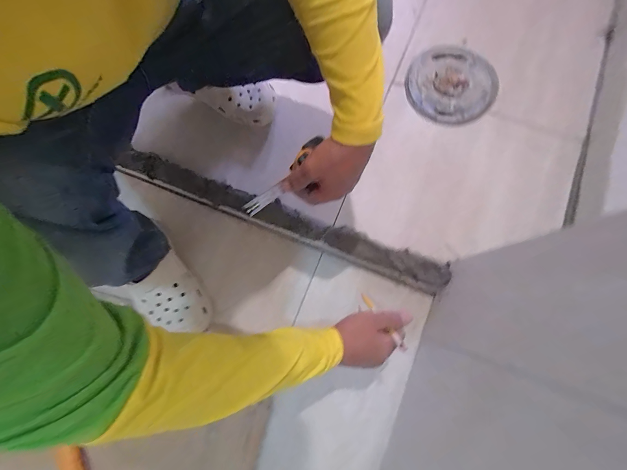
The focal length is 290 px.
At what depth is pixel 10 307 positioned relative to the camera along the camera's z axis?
0.507ft

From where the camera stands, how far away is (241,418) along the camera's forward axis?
52.3cm

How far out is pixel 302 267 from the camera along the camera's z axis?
0.60 m

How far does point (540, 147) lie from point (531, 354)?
436mm

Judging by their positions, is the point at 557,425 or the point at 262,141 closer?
the point at 557,425

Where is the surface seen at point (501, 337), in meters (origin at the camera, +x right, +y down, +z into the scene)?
(0.287, 0.156, 0.445)

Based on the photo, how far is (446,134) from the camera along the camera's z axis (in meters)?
0.63

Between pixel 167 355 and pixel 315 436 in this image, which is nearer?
pixel 167 355

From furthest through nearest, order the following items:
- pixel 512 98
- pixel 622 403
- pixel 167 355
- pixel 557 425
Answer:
pixel 512 98 > pixel 557 425 > pixel 622 403 > pixel 167 355

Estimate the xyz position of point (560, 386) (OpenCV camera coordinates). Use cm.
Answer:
(33.6, 20.5, 39.7)

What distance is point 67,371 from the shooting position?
18.8 centimetres

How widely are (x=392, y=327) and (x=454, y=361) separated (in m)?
0.18

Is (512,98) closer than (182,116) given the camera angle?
No

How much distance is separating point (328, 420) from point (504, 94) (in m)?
0.83

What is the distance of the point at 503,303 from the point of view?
430 mm

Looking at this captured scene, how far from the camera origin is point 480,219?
595mm

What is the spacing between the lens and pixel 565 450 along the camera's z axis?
0.40 metres

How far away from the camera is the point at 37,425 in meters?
0.19

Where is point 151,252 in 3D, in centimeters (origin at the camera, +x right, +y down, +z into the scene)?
(-27.0, 2.9, 48.8)

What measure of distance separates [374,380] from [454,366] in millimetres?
140

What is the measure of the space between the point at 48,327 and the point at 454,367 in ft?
1.80

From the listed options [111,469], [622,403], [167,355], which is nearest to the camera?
[167,355]

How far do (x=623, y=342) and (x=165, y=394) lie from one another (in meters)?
0.47
